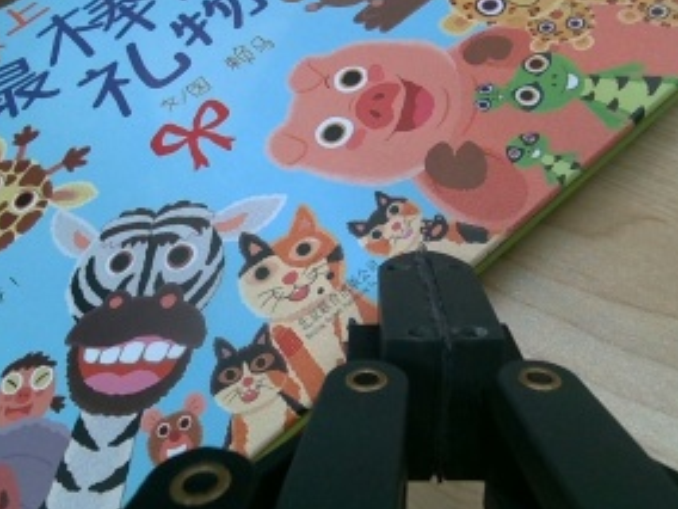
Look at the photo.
Distance of point (x=294, y=316) relative to point (x=633, y=383)?
[a] 7.6 cm [b] 44.0 cm [c] 13.7 cm [d] 24.5 cm
[a]
Let me know the depth of point (x=466, y=419).
[a] 7.4 cm [b] 26.7 cm [c] 14.0 cm
[a]
What's the spatial distance between point (x=51, y=252) and point (x=605, y=20)?
[a] 7.9 cm [b] 15.5 cm
[b]
From where this photo was taken, how far away is point (x=173, y=84)?
[a] 27.5 cm [b] 48.0 cm [c] 9.0 cm [d] 15.8 cm
[d]
Tell me whether point (x=605, y=20) is closer to the camera than point (x=557, y=393).
[a] No [b] Yes
[a]
Figure out whether point (x=51, y=252) or point (x=294, y=316) is nearer the camera.
[a] point (x=294, y=316) [b] point (x=51, y=252)
[a]
Point (x=557, y=393) to point (x=466, y=419), how far? I need it in centimetres.
1.4 cm.
What's the camera's distance to point (x=633, y=383)?
[a] 10.9 cm [b] 2.7 cm [c] 21.9 cm [d] 5.5 cm
[a]
